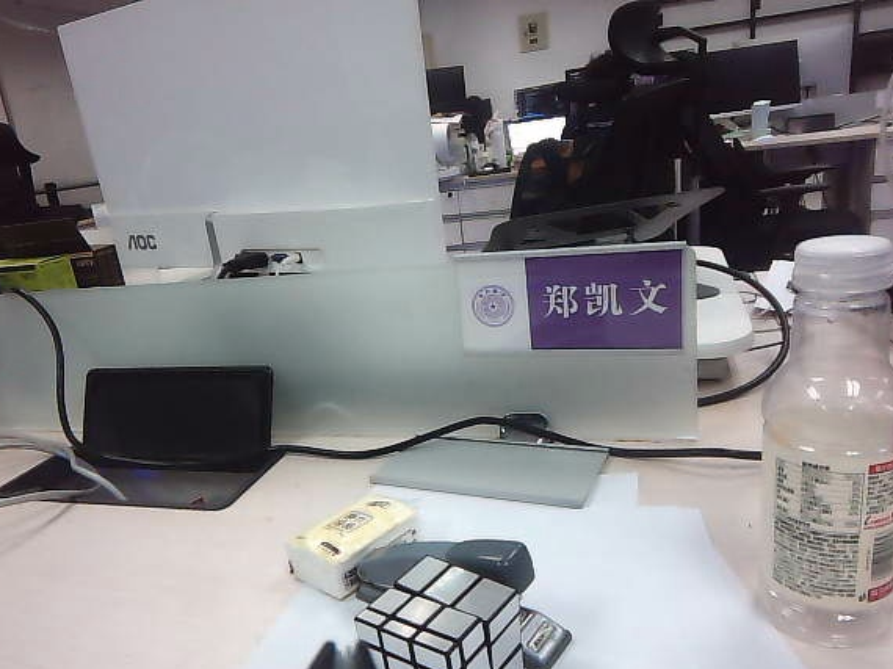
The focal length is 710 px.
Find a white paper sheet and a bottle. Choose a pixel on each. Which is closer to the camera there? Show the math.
White paper sheet: at (663, 622), depth ≈ 39.8 cm
Bottle: at (834, 398), depth ≈ 33.3 cm
Comparison: 33.3 < 39.8
Closer to the camera: bottle
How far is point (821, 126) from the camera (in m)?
3.462
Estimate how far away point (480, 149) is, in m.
3.832
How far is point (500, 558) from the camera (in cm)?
37.8
